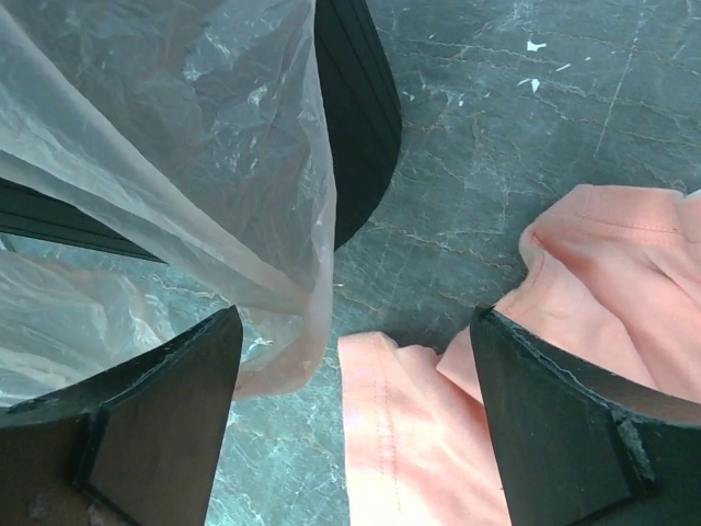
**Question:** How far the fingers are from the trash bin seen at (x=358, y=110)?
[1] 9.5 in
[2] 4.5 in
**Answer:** [2] 4.5 in

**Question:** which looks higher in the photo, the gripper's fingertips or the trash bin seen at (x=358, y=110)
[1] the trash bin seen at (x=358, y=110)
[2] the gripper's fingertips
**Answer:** [1] the trash bin seen at (x=358, y=110)

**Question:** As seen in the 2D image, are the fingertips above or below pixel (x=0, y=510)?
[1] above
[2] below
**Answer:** [1] above

